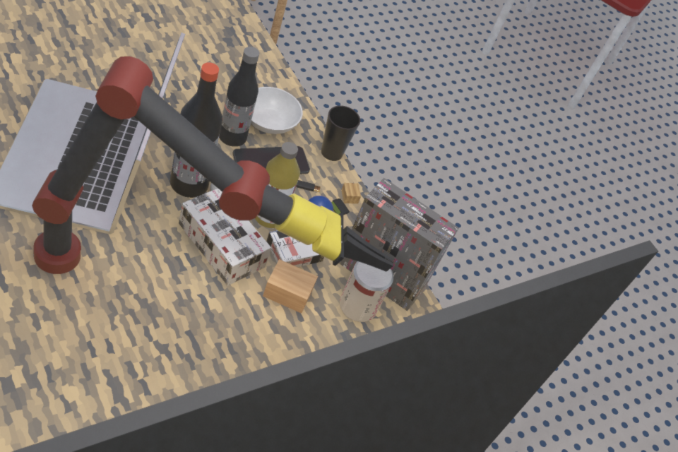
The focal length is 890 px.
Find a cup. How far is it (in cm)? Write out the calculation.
Location: (339, 131)
Opposite edges: (324, 157), (349, 107)
Size in pixels = sqrt((349 - 324)^2 + (157 - 107)^2) = 56 px
True size: about 11.6 cm
Depth = focal length * true size / size in pixels = 890 * 11.6 / 56 = 184.4 cm
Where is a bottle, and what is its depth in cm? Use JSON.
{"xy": [207, 123], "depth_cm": 157.9}
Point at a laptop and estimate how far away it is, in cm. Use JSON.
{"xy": [51, 143], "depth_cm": 170.4}
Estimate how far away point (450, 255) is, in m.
2.667
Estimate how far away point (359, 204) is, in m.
1.821
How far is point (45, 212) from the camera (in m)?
1.423
